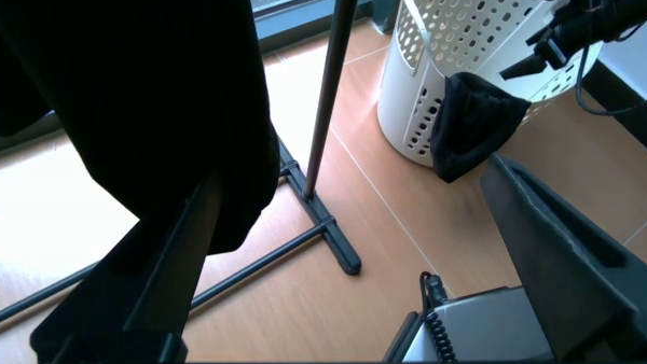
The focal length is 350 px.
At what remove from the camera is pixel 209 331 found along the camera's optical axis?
684 millimetres

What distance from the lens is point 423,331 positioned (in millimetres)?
466

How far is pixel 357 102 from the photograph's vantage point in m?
1.07

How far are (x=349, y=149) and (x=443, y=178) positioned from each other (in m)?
0.34

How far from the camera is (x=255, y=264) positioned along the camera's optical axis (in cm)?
74.6

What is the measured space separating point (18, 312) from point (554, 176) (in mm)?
1237

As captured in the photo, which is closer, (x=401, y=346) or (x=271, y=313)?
(x=401, y=346)

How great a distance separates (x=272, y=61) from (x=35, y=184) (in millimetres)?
667

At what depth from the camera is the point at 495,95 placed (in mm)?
585

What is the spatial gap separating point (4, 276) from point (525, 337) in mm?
972

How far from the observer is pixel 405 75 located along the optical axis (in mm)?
702

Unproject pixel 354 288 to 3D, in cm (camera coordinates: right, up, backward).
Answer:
(6.5, -22.1, -73.0)

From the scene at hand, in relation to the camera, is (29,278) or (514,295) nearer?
(514,295)

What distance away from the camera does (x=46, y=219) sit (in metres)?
0.80

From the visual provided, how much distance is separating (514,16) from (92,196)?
1101mm

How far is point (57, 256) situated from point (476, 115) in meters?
0.90

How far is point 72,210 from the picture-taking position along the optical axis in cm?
81.1

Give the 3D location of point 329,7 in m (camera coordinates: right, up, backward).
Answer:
(0.020, 0.538, -1.073)

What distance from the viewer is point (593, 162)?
0.92m

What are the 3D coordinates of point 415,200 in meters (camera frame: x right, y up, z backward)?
(0.228, -0.046, -0.860)

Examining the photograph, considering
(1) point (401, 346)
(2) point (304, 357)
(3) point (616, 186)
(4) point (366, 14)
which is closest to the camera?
(1) point (401, 346)

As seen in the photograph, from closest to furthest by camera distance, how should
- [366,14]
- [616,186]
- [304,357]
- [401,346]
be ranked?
1. [401,346]
2. [304,357]
3. [616,186]
4. [366,14]
